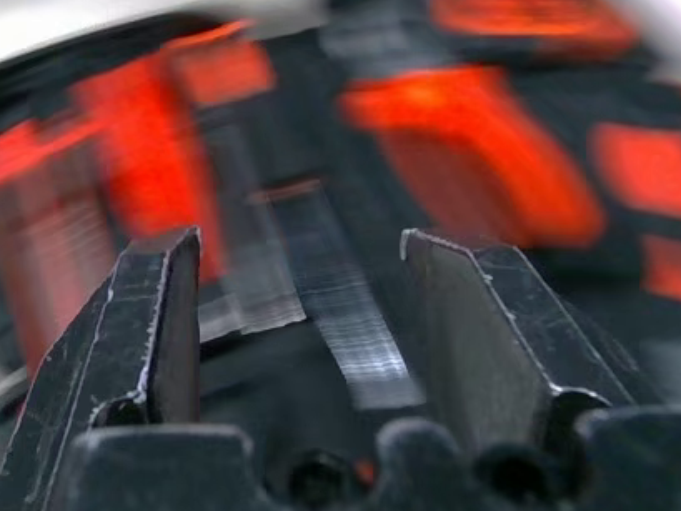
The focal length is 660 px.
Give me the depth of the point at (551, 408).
about 7 centimeters
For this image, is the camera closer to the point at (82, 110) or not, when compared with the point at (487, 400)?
no
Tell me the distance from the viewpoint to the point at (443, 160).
about 25 centimeters
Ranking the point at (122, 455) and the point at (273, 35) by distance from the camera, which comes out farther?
the point at (273, 35)
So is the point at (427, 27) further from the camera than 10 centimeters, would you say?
yes
